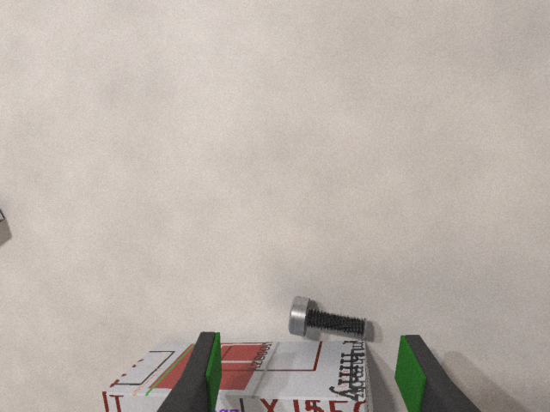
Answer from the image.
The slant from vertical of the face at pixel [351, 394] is 2 deg.
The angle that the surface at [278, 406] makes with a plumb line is 90 deg.
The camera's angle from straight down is 15 deg.
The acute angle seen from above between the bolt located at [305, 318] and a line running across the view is 5 deg.
